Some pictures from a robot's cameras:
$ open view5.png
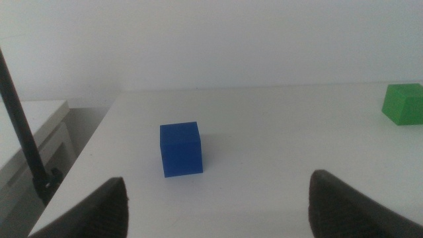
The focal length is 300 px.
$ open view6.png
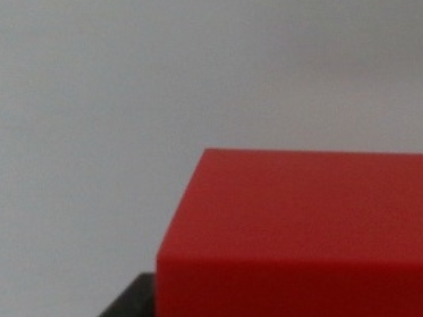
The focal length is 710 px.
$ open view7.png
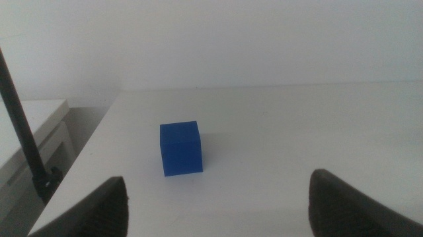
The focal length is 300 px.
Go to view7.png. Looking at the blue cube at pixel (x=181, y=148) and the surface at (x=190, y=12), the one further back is the surface at (x=190, y=12).
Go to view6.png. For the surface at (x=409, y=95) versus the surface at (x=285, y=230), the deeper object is the surface at (x=409, y=95).
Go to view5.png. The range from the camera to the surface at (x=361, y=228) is 8.1 centimetres.
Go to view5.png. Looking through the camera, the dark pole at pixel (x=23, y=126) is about 43.3 centimetres away.
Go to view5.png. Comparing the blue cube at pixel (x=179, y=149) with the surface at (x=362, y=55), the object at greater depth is the surface at (x=362, y=55).
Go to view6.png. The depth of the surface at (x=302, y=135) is 19.4 centimetres.
